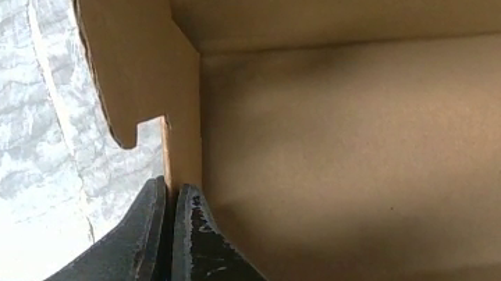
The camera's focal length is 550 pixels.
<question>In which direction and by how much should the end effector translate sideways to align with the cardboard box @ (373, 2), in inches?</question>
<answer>2.3 in right.</answer>
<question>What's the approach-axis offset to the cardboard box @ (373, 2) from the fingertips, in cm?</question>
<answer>5.3 cm.</answer>
